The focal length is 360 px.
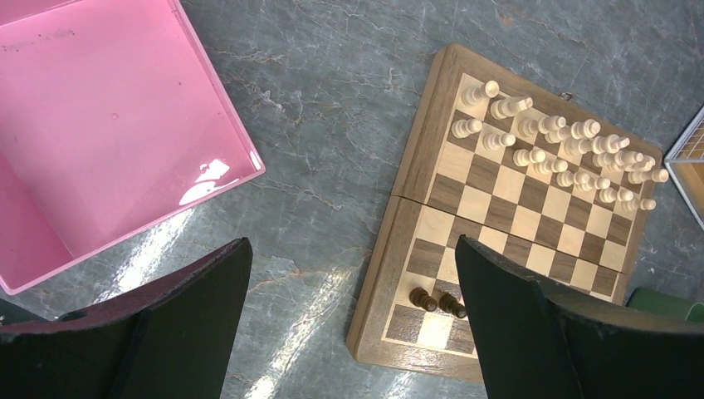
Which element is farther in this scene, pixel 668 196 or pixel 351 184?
pixel 668 196

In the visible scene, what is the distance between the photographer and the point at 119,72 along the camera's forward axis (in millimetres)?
255

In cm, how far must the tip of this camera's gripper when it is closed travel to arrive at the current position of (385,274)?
15.9

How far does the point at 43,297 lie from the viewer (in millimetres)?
251

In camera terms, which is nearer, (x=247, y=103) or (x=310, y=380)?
(x=247, y=103)

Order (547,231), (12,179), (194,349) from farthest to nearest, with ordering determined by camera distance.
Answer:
(547,231) > (12,179) > (194,349)

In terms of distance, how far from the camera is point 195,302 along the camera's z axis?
97mm

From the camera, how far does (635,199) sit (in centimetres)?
37.5

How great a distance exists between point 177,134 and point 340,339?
8.56 inches

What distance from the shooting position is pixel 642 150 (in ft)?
1.262

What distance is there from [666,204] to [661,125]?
97mm

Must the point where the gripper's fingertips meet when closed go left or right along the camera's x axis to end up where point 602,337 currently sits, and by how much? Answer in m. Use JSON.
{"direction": "right", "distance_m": 0.045}

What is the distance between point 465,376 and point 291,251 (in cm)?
20.0

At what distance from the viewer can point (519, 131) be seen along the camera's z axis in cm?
33.3

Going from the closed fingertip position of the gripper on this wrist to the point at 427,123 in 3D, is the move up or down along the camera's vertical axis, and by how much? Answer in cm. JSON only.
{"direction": "up", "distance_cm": 8.5}

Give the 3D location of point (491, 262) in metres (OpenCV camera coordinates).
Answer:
(0.042, 0.020, 0.113)

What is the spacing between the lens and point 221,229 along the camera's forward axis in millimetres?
284

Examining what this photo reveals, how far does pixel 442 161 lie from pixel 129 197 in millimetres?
248

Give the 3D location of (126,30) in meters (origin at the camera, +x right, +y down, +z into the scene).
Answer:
(-0.166, -0.122, 0.255)

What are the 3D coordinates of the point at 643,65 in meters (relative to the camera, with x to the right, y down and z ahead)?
(0.331, -0.156, 0.411)

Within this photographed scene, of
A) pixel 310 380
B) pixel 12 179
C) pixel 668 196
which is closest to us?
pixel 12 179

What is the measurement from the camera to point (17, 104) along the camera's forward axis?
0.239m

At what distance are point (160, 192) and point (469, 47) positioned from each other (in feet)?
0.982

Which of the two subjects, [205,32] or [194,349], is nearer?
[194,349]

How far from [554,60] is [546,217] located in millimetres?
166

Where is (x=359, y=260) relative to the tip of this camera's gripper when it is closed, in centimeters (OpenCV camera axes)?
(0.4, 3.5, 17.1)

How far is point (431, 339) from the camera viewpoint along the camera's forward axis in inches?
12.52
